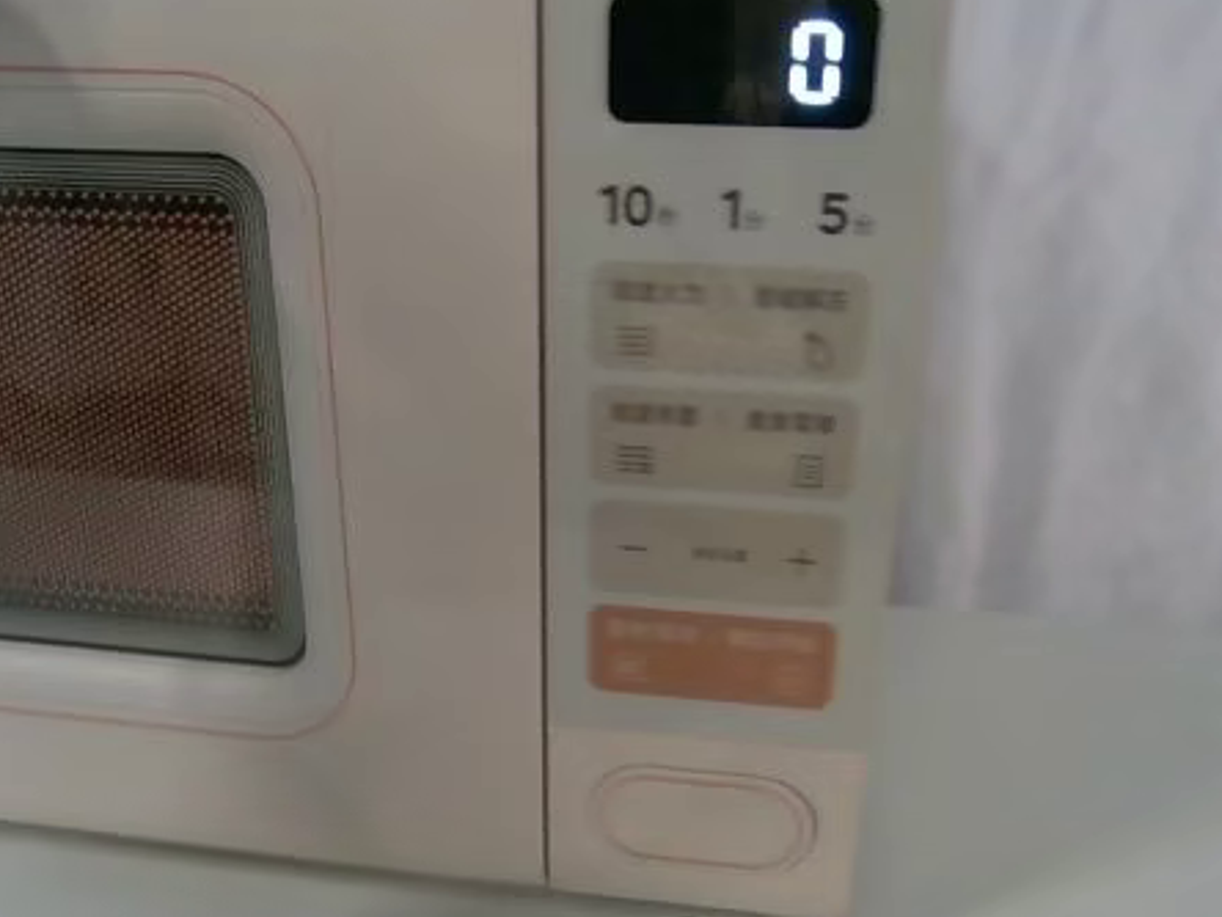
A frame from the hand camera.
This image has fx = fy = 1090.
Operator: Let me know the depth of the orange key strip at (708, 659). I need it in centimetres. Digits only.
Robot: 26
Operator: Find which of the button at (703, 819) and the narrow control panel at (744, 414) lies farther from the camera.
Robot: button
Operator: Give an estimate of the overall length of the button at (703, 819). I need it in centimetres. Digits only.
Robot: 5
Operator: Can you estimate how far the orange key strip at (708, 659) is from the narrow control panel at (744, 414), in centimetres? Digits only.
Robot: 6
